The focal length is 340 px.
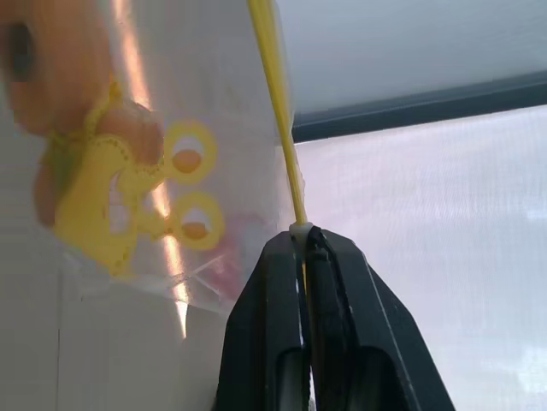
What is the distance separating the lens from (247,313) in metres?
0.066

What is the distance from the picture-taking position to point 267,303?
0.065 meters

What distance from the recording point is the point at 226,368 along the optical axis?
5.9 centimetres

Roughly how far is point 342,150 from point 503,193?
0.341 m

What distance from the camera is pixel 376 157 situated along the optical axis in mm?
759

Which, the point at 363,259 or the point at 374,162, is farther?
the point at 374,162

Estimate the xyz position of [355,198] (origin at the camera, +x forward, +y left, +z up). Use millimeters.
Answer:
(760, -196, 16)

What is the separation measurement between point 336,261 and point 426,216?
709mm

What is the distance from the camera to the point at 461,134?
0.714 meters

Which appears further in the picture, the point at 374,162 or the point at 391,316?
the point at 374,162

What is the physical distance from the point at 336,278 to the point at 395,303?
1.3cm

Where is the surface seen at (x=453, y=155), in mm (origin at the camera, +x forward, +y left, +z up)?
(713, -394, 106)

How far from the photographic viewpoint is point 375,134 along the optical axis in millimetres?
770

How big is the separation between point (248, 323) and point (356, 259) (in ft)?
0.093

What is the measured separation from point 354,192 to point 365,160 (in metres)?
0.077

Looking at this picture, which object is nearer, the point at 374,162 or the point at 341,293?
the point at 341,293

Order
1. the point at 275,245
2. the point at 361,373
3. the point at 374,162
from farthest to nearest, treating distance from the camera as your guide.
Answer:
1. the point at 374,162
2. the point at 275,245
3. the point at 361,373

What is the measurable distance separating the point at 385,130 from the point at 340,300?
2.505 feet

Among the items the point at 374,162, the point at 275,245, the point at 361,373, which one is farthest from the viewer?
the point at 374,162

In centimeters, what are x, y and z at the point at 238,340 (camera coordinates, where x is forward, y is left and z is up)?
(6.2, 0.6, -2.5)

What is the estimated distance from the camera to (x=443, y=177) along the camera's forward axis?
2.335 ft

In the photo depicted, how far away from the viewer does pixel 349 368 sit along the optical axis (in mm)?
60

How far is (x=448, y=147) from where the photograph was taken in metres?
0.718
